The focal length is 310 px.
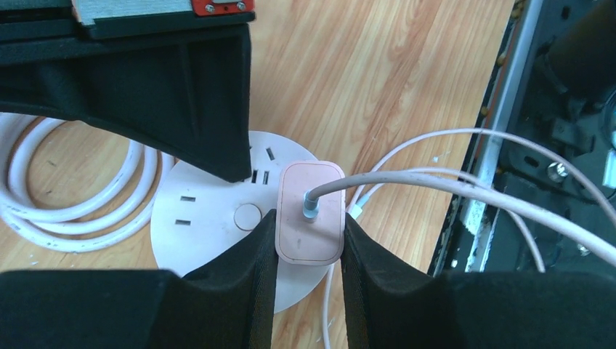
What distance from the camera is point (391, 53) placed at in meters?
0.24

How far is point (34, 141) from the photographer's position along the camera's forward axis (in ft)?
0.63

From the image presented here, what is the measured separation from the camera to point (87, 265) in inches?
7.01

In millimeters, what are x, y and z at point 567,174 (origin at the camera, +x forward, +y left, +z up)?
(215, -177, 3)

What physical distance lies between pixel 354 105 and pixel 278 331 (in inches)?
6.10

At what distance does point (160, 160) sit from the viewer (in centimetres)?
20.0

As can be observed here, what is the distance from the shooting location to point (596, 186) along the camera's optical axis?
0.22 meters

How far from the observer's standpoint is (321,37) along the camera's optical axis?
23.8 cm

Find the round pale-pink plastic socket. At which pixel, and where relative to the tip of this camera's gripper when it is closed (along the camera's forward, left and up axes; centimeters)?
[196, 240], offset (1.0, 5.9, -1.3)

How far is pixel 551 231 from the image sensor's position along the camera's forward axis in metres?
0.21

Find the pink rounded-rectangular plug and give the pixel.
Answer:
[319, 240]

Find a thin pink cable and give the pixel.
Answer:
[436, 183]

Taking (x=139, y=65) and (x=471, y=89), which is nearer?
(x=139, y=65)

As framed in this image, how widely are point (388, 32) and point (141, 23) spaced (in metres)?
0.20

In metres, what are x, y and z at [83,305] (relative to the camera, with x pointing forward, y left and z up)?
(0.033, 0.024, -0.013)

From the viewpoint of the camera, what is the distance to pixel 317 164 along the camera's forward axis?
12.9cm

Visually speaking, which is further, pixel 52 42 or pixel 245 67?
pixel 245 67

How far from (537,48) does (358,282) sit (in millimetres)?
277

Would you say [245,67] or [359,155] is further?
[359,155]

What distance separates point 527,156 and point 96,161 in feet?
0.95
